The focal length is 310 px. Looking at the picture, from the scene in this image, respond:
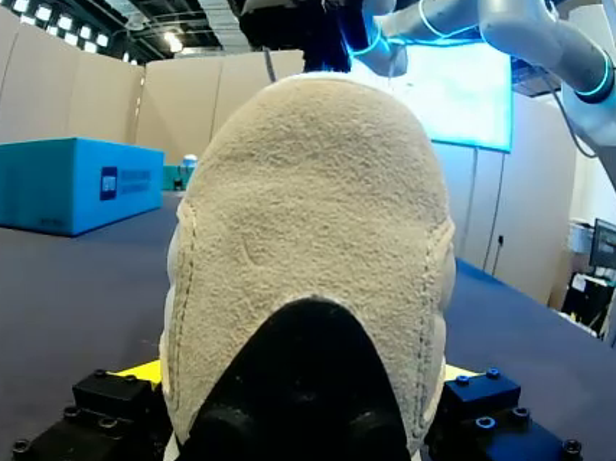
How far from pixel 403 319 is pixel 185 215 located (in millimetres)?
58

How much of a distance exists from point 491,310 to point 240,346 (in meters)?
0.311

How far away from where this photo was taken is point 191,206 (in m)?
0.073

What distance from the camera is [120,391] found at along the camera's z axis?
0.060 meters

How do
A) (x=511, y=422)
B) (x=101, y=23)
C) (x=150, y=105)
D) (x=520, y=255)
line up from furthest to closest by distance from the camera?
(x=101, y=23)
(x=150, y=105)
(x=520, y=255)
(x=511, y=422)

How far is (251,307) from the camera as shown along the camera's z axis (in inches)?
2.42

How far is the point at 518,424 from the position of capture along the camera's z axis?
5.3 cm

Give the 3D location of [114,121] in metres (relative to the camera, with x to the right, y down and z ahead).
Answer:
(-1.738, -1.008, 2.238)

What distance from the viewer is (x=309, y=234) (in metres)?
0.066

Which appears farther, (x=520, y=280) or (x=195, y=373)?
(x=520, y=280)

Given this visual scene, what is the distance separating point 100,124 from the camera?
2.085 meters

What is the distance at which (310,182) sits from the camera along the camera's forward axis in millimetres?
69

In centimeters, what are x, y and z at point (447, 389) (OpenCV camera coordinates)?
(4.2, 4.7, 7.5)

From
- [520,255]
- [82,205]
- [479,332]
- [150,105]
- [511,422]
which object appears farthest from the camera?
[150,105]

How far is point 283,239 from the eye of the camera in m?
0.066

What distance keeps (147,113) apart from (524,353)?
9.921 ft

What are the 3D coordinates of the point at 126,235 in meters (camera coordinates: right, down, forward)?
(-0.266, 0.005, 0.392)

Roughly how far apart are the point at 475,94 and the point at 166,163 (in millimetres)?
2404

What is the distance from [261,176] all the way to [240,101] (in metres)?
2.490

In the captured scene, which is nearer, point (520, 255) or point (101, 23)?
point (520, 255)

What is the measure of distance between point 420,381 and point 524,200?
8.723 feet

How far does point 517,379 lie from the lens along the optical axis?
0.502 ft
